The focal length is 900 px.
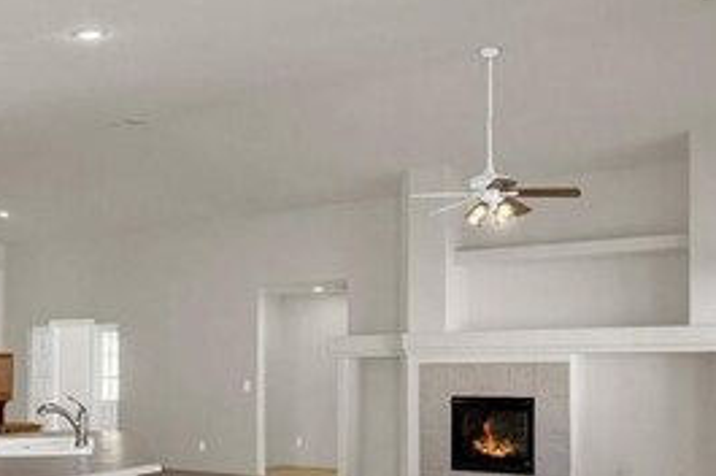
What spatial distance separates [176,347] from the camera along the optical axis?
11.0 metres

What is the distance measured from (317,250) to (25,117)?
3979mm

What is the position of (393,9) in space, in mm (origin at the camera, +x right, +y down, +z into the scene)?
(177, -1232, 5156)

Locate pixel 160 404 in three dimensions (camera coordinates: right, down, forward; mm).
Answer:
(-2482, 2086, 11037)

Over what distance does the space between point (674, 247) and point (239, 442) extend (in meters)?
5.24

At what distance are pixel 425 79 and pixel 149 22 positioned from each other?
2.84 m

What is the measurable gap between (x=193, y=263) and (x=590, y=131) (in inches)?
205

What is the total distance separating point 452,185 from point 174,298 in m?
4.01

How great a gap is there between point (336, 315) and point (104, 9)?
22.4ft

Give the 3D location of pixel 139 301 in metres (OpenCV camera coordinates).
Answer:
(-2.82, 0.82, 11.39)

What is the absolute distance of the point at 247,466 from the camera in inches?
407

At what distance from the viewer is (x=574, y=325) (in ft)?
28.6

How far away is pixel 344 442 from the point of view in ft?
31.0

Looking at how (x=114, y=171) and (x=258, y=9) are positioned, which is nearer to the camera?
(x=258, y=9)

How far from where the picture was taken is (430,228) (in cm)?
893

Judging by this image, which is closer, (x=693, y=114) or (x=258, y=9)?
(x=258, y=9)

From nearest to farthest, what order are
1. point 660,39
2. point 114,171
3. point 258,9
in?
point 258,9, point 660,39, point 114,171

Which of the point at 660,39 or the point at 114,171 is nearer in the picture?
the point at 660,39

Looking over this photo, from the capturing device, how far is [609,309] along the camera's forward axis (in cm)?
861

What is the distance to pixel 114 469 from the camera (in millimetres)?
3636

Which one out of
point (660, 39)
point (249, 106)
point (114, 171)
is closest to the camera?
point (660, 39)

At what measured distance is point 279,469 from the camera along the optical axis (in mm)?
10894

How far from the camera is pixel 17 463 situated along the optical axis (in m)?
3.73
